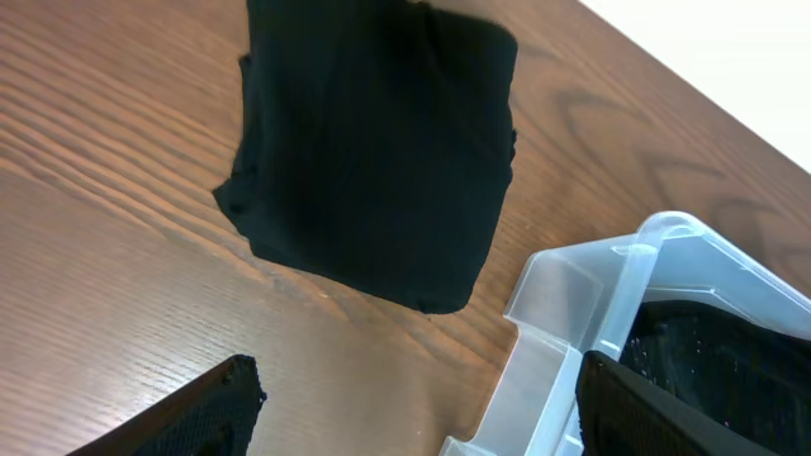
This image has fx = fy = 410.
1. How far are the gripper fingertips from the container at (587, 283)?
19.7 centimetres
